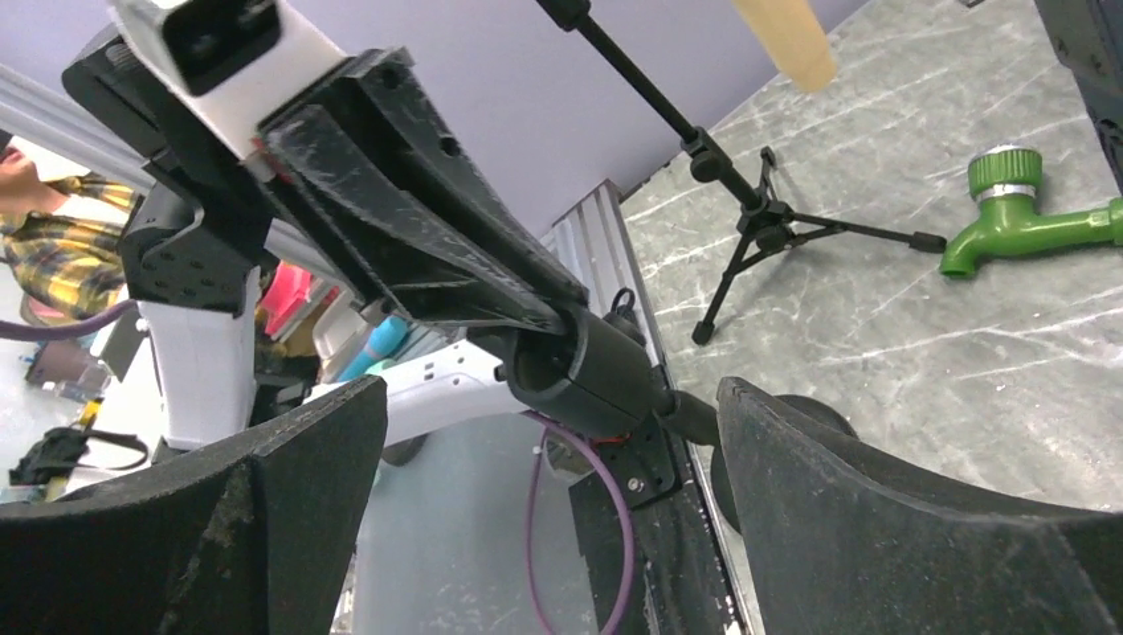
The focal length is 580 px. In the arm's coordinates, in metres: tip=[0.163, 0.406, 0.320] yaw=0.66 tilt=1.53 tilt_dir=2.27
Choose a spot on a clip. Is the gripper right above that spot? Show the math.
Clip: at (583, 369)
Going straight down, the gripper lands at: (917, 581)
Error right in the picture ≈ -0.037 m
Error up in the picture ≈ 0.047 m
Picture right, in the arm's axes = (cos(yaw), sin(yaw)) = (cos(0.66), sin(0.66)) = (0.790, 0.613)
Picture up, in the arm's axes = (-sin(yaw), cos(yaw)) = (-0.613, 0.790)
Move = error right × picture right + error up × picture up = -0.037 × (0.790, 0.613) + 0.047 × (-0.613, 0.790) = (-0.058, 0.014) m
Target = tip + move = (0.163, 0.406) + (-0.058, 0.014) = (0.105, 0.420) m
Distance to move = √((-0.058)² + 0.014²) = 0.060 m
Lined up (within 0.02 m)? 0.060 ≥ 0.02, so no
